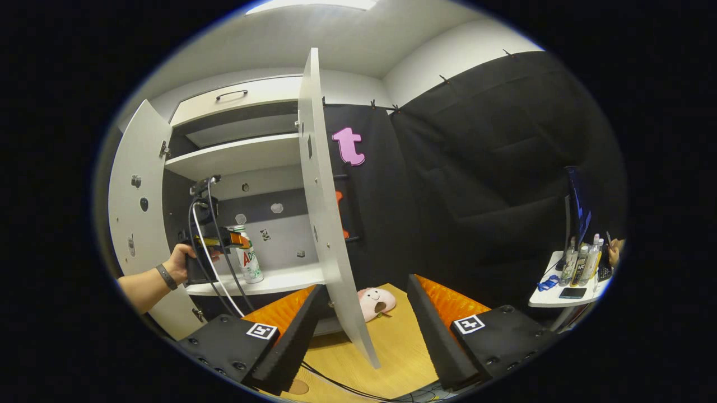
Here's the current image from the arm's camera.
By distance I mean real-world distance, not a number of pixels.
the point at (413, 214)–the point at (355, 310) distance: 1068 millimeters.
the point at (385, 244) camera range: 1117 millimeters.
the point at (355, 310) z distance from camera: 219 millimeters.
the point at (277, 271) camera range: 647 millimeters.
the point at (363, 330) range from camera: 224 millimeters.
